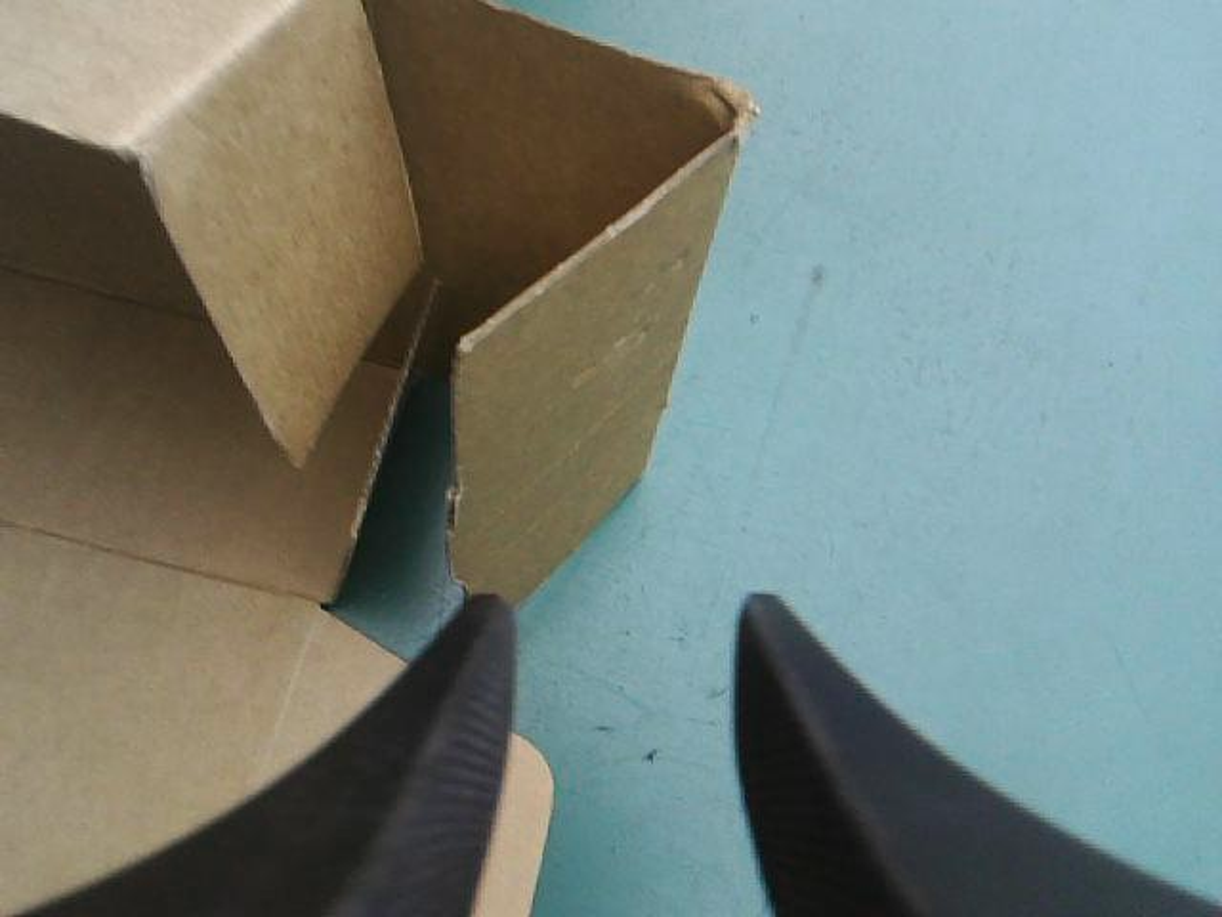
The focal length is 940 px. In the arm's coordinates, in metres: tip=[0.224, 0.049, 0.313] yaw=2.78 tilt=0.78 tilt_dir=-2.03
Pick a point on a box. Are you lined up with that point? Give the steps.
Box: at (277, 209)
Where the gripper would land if lowered straight down: (540, 767)
Gap right in the image: about -0.076 m
Gap up in the image: about 0.117 m
Image right, in the arm's axes = (cos(yaw), sin(yaw)) = (cos(2.78), sin(2.78)) = (-0.935, 0.354)
Image up, in the arm's axes = (-sin(yaw), cos(yaw)) = (-0.354, -0.935)
Move = gap right * image right + gap up * image up = -0.076 * (-0.935, 0.354) + 0.117 * (-0.354, -0.935) = (0.030, -0.136) m
Goal = tip + move = (0.224, 0.049) + (0.030, -0.136) = (0.254, -0.087) m
Distance to move = sqrt(0.030^2 + (-0.136)^2) = 0.139 m
Lined up (within 0.02 m)? 0.139 >= 0.02, so no
